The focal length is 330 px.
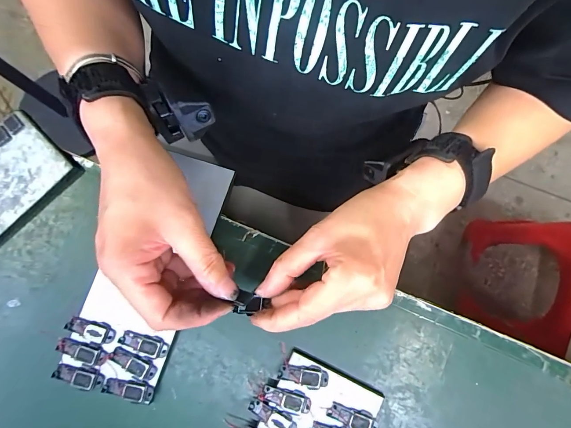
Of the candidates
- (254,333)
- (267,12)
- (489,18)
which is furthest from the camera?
(254,333)

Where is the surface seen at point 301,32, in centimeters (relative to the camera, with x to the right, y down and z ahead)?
(1.1, -11.9, 22.2)

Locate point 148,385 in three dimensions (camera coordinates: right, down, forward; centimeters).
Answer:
(-10.9, 13.7, 27.2)

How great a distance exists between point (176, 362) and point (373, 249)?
192mm

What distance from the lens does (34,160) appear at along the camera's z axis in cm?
31.0

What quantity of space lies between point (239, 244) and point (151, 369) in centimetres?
12.1

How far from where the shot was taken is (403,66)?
0.723 feet

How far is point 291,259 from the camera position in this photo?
231 mm

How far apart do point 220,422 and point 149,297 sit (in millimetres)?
136

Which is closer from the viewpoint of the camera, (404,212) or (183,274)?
(404,212)

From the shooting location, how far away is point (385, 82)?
234 millimetres

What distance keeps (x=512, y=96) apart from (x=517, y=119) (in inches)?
0.79

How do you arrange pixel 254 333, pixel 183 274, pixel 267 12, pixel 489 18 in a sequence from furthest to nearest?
1. pixel 254 333
2. pixel 183 274
3. pixel 267 12
4. pixel 489 18

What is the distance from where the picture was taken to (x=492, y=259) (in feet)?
3.130

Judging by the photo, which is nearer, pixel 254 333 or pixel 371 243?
pixel 371 243

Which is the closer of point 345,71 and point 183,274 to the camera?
point 345,71

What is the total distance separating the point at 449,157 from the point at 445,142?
0.016m

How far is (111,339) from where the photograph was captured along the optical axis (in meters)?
0.281

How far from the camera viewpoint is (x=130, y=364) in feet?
0.897

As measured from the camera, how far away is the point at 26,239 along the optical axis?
0.306 metres

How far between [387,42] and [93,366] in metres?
0.321

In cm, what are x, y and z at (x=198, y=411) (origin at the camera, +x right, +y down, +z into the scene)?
(-6.9, 15.9, 27.1)

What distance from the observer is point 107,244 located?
20.1cm
